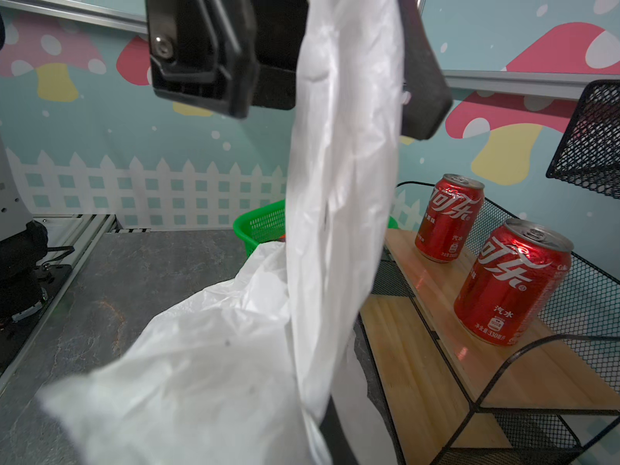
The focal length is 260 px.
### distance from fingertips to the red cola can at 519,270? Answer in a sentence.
From the fingertips, the distance to the red cola can at 519,270 comes to 0.242m.

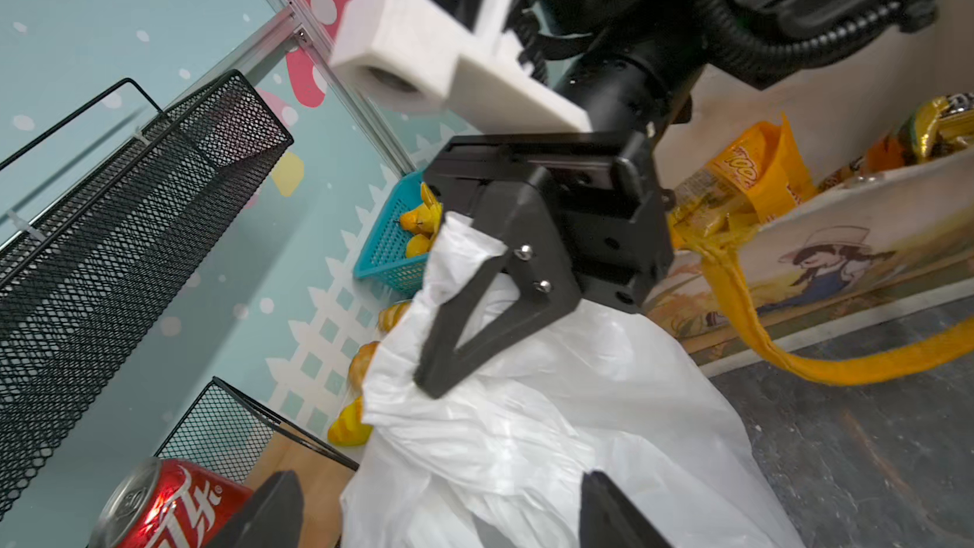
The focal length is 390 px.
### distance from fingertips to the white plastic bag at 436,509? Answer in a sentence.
From the fingertips, the distance to the white plastic bag at 436,509 comes to 0.057m.

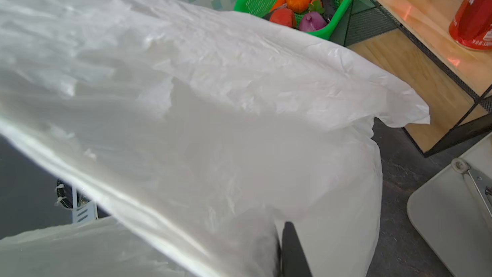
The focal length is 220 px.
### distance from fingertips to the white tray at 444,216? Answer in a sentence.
From the fingertips, the distance to the white tray at 444,216 comes to 0.374m.

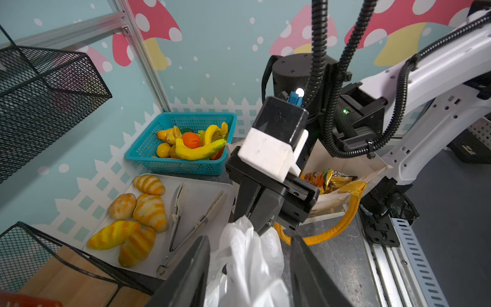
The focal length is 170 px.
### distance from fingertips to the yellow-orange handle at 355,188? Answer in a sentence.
From the fingertips, the distance to the yellow-orange handle at 355,188 comes to 0.288m.

